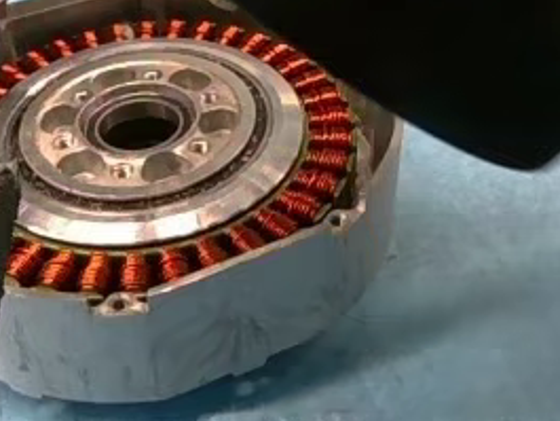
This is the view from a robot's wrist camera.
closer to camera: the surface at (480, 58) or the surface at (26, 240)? surface at (480, 58)
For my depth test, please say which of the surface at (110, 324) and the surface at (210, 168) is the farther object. surface at (210, 168)
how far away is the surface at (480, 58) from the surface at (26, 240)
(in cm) 10
